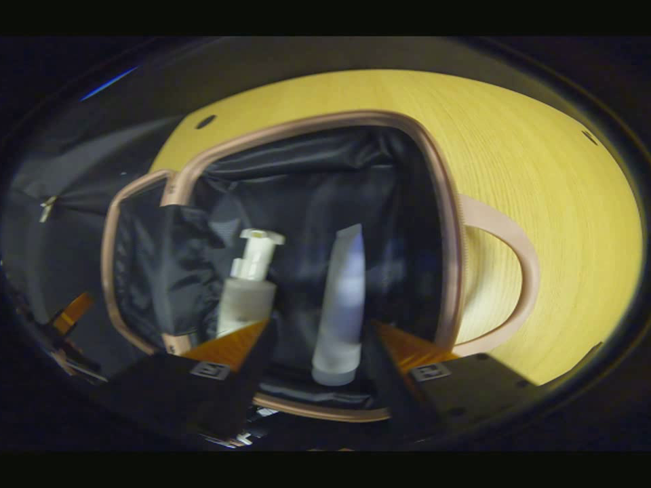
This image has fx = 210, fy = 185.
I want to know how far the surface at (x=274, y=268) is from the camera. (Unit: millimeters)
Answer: 198 mm.
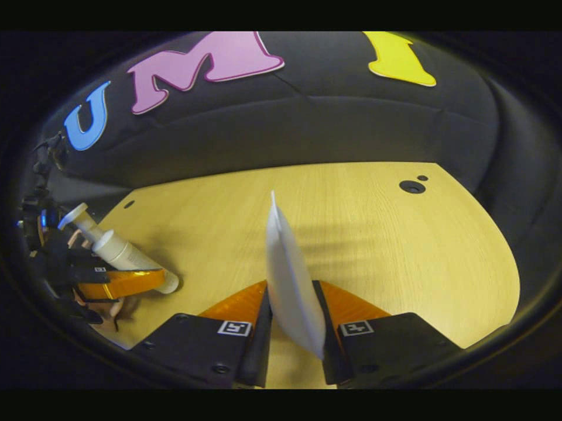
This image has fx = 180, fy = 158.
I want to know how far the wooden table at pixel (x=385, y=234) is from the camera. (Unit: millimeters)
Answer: 205 mm.
